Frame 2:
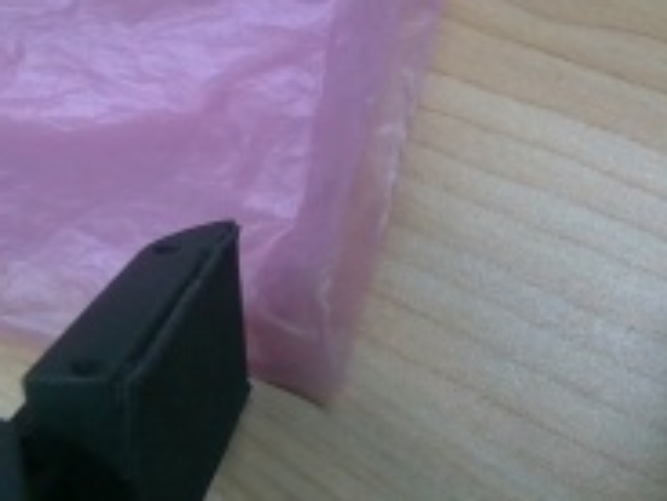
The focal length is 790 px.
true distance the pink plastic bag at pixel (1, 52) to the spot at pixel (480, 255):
8 cm
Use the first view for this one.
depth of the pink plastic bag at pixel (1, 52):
12 cm
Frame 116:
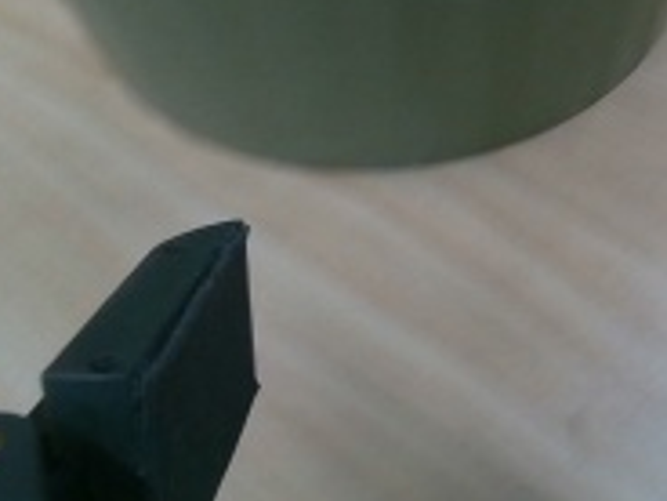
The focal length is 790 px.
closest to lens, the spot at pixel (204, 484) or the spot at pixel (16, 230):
The spot at pixel (204, 484)
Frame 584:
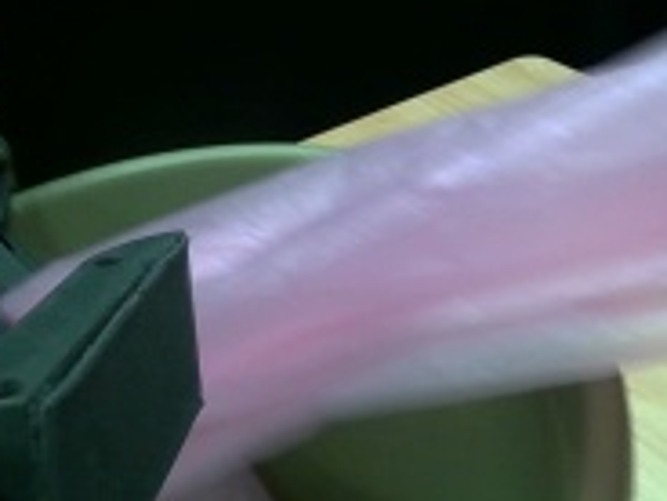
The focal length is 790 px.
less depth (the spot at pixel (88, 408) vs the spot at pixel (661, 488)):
The spot at pixel (88, 408)
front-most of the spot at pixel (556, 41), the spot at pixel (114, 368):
The spot at pixel (114, 368)
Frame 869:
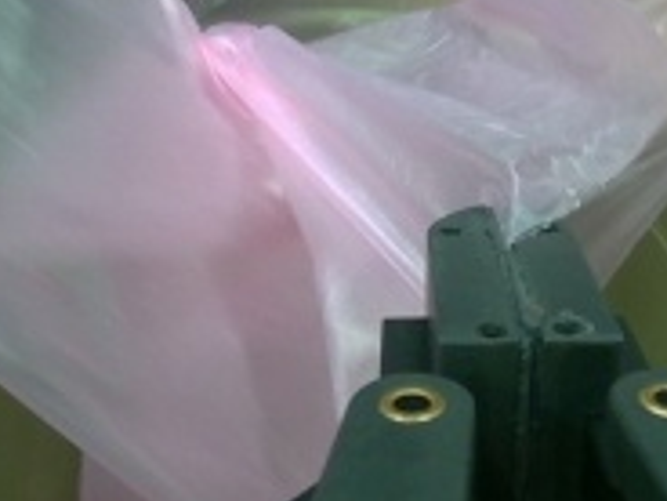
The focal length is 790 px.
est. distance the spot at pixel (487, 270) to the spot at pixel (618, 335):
2 cm
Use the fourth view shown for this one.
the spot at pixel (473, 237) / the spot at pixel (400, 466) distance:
5 cm
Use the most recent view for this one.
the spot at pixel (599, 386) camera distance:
8 cm
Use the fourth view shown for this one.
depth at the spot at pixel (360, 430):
7 cm
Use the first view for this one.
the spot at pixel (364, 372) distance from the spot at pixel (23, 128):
6 cm
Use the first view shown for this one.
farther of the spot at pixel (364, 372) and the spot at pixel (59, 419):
The spot at pixel (364, 372)
